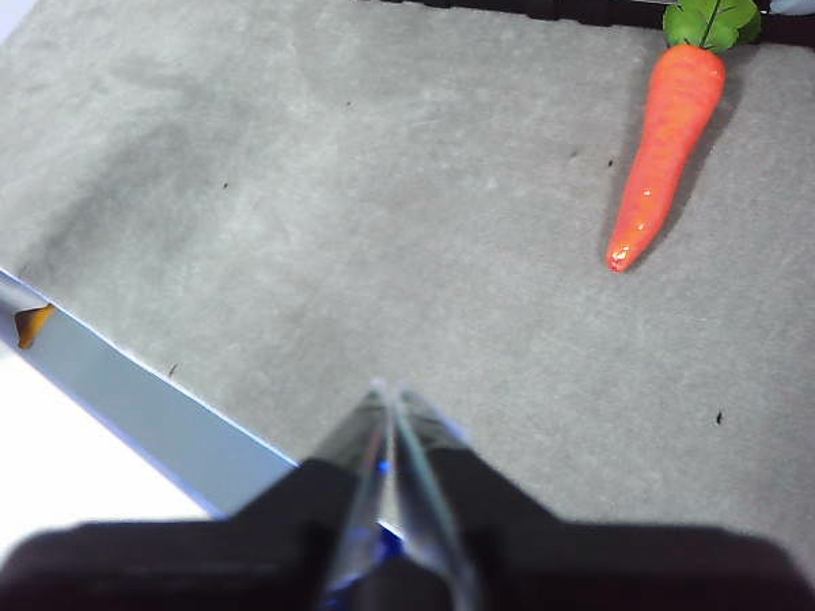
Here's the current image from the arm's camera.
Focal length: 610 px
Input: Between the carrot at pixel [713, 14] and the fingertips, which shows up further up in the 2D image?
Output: the carrot at pixel [713, 14]
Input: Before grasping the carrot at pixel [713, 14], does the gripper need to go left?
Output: no
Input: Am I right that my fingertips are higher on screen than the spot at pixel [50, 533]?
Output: yes
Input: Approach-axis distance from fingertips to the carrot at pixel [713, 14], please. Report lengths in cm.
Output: 26.6 centimeters
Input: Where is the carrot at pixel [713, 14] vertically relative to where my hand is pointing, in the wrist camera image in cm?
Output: up: 8.9 centimeters
